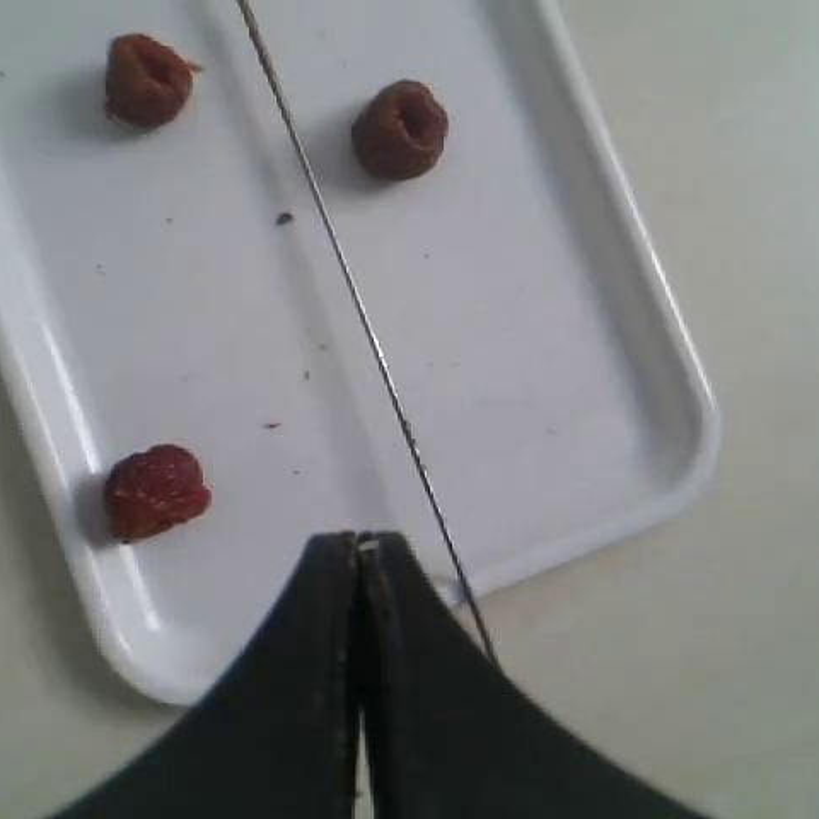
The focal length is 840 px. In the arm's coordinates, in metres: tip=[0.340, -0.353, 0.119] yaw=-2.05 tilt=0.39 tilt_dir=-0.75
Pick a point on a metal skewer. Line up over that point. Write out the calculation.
Metal skewer: pixel (261, 46)
Spot straight below the gripper: (305, 483)
Error right in the image ≈ -0.013 m
Error up in the image ≈ 0.134 m
Image right, in the arm's axes = (cos(yaw), sin(yaw)) = (cos(-2.05), sin(-2.05)) = (-0.461, -0.887)
Image up, in the arm's axes = (-sin(yaw), cos(yaw)) = (0.887, -0.461)
Move = error right × image right + error up × image up = -0.013 × (-0.461, -0.887) + 0.134 × (0.887, -0.461) = (0.125, -0.050) m
Goal = tip + move = (0.340, -0.353) + (0.125, -0.050) = (0.465, -0.403) m
Length of the move = √(0.125² + (-0.050)²) = 0.135 m
Already lined up (within 0.02 m)? 0.135 ≥ 0.02, so no
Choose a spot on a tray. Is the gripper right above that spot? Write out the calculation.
Tray: pixel (156, 314)
Spot straight below the gripper: (305, 483)
Error right in the image ≈ -0.045 m
Error up in the image ≈ 0.050 m
Image right, in the arm's axes = (cos(yaw), sin(yaw)) = (cos(-2.05), sin(-2.05)) = (-0.461, -0.887)
Image up, in the arm's axes = (-sin(yaw), cos(yaw)) = (0.887, -0.461)
Move = error right × image right + error up × image up = -0.045 × (-0.461, -0.887) + 0.050 × (0.887, -0.461) = (0.065, 0.017) m
Goal = tip + move = (0.340, -0.353) + (0.065, 0.017) = (0.405, -0.336) m
Length of the move = √(0.065² + 0.017²) = 0.067 m
Lined up (within 0.02 m)? 0.067 ≥ 0.02, so no
